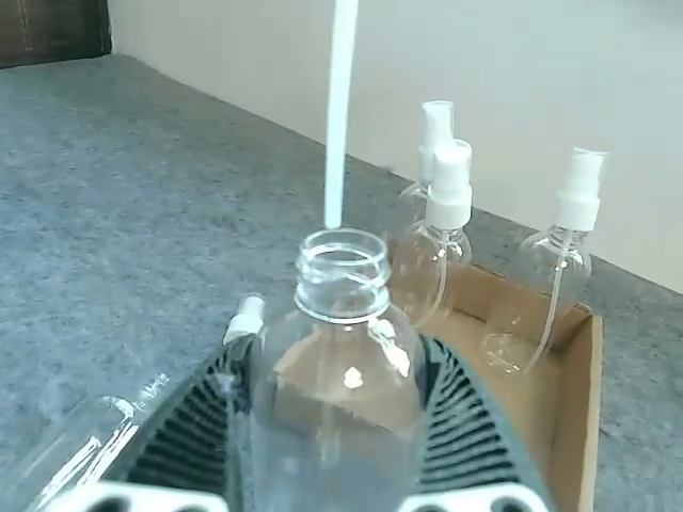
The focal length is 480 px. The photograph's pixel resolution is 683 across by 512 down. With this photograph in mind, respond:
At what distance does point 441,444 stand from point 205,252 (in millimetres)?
306

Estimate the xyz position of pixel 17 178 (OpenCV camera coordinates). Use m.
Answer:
(-0.281, -0.065, 0.402)

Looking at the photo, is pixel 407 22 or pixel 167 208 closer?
pixel 167 208

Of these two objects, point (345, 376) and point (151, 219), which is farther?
point (151, 219)

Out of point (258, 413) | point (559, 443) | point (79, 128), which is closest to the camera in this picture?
point (258, 413)

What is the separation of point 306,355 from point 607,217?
1.342ft

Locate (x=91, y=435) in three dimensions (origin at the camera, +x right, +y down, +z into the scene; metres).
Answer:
(-0.128, 0.087, 0.235)

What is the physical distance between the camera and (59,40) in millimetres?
648

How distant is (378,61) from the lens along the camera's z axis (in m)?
0.483

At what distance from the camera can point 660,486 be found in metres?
0.263

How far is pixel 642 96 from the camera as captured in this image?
1.236 ft

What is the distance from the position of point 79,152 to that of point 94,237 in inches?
5.69

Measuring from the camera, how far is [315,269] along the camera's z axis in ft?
0.303

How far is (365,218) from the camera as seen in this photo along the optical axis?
43.9 centimetres

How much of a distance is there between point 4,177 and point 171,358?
10.01 inches

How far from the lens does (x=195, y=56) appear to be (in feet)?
2.007

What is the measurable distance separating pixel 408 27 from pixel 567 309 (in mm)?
307

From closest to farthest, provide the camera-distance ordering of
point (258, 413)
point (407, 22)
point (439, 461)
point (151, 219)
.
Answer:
point (439, 461) < point (258, 413) < point (151, 219) < point (407, 22)

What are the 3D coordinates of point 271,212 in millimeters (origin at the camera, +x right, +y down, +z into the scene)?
(-72, -39, 422)

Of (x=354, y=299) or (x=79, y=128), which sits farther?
(x=79, y=128)

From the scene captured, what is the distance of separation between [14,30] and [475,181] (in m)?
0.602

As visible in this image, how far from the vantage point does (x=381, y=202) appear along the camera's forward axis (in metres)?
0.469

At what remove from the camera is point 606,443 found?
281 millimetres
